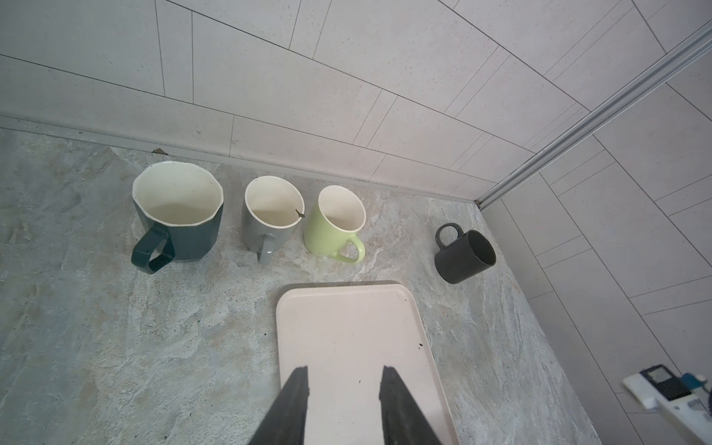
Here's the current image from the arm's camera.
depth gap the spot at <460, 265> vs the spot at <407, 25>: 15.8 cm
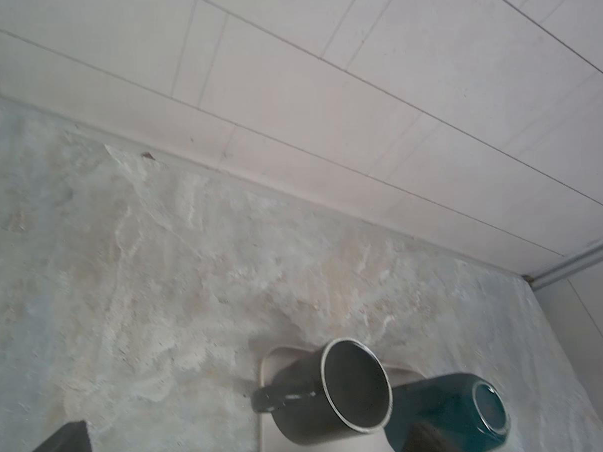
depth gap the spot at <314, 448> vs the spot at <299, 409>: 4.7 cm
